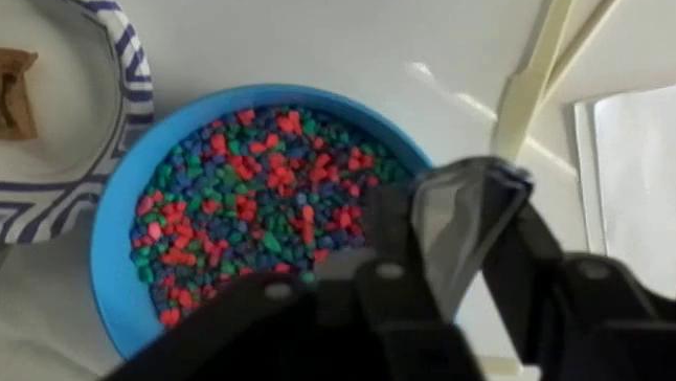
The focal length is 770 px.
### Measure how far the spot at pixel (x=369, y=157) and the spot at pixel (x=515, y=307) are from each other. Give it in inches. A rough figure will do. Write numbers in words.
Eight inches.

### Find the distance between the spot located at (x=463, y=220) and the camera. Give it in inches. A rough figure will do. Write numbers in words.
Six inches.

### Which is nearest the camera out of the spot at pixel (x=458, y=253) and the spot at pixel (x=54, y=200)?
The spot at pixel (x=458, y=253).

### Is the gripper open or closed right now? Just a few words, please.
Closed or nearly closed

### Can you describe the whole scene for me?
A dark gripper holding something greyish and blurry reaches over a blue bowl filled with red, green and blue pebble-like pieces. To the left is a white plate with a blue patterned rim and a small brown item on it. Pale cream utensils and a white folded sheet or napkin lie on the white surface to the right.

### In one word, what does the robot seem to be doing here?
Scooping

